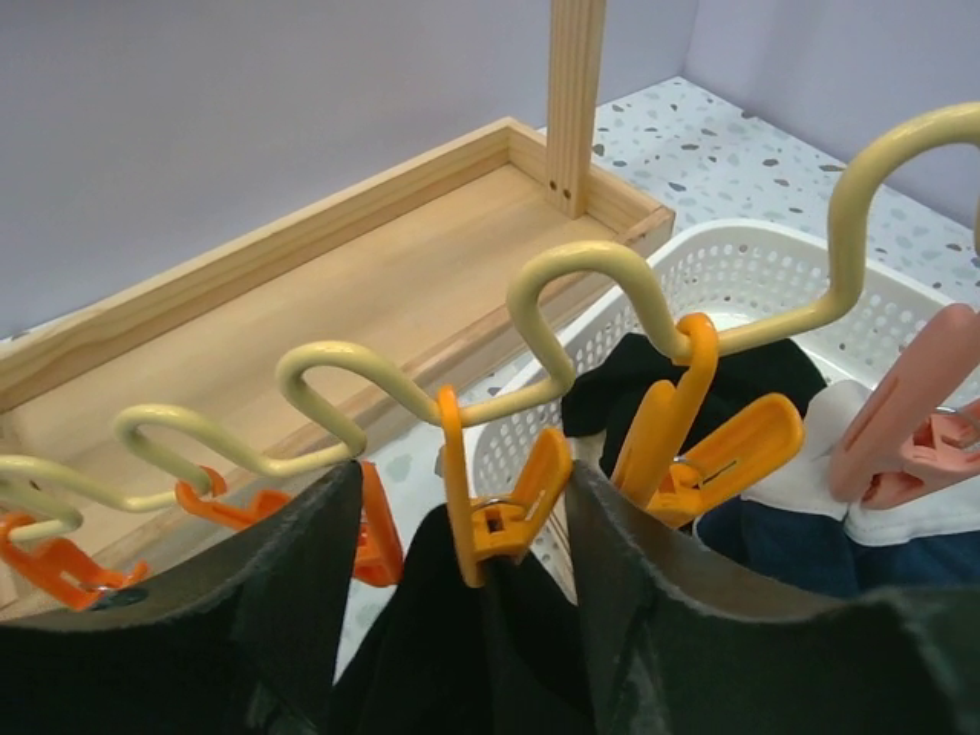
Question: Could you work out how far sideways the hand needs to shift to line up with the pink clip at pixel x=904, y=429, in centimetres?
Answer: right: 8.8 cm

